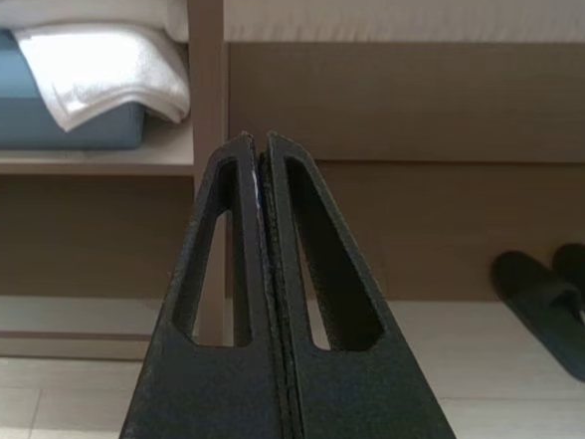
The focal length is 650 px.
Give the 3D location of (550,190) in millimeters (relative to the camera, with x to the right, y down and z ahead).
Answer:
(529, -64, 1435)

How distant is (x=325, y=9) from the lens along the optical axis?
0.669 meters

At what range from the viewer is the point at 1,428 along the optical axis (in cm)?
98.1

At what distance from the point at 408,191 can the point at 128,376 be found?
69.1 cm

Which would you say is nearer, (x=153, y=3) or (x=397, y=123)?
(x=153, y=3)

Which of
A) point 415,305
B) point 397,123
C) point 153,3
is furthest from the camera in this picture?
point 397,123

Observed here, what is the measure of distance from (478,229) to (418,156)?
223 mm

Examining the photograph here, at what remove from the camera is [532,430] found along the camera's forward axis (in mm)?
1067

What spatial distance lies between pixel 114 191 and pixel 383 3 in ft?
2.468

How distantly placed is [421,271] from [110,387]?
600 mm

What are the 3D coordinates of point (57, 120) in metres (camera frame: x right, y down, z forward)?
(-0.281, -0.119, 0.745)

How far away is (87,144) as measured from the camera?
2.592 ft

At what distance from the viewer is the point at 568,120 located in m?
1.435

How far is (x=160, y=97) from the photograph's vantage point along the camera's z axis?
78.6cm

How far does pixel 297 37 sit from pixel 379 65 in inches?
25.84

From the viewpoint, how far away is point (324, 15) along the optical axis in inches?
26.49

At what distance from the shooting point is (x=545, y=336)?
1.174m

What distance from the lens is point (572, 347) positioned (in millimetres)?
1155

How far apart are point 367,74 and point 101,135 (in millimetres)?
694

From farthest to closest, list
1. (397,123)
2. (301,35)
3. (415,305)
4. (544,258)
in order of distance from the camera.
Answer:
(397,123) → (544,258) → (415,305) → (301,35)

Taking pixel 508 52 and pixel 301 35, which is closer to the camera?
pixel 301 35

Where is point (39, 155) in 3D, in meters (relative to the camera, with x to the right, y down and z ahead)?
(-0.320, -0.081, 0.787)
